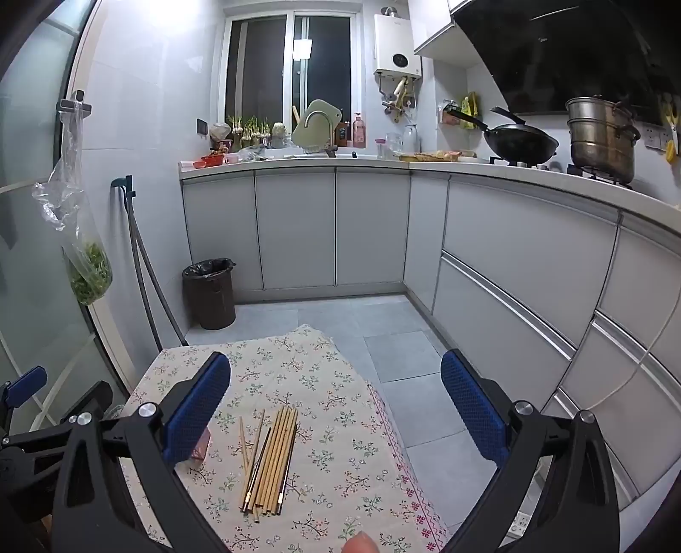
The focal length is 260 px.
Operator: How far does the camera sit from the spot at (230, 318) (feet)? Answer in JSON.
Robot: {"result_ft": 4.2}
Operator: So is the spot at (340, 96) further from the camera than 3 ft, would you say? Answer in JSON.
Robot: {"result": true}
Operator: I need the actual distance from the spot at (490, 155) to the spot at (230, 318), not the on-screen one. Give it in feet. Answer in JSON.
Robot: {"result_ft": 5.9}
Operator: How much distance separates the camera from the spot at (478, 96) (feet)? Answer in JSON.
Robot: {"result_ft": 3.9}
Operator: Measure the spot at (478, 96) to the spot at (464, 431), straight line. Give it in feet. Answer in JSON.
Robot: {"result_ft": 6.1}
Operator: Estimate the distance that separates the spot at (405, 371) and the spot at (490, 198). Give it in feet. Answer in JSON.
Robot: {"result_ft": 2.3}
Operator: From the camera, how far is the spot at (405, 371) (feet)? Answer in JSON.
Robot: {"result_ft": 3.2}
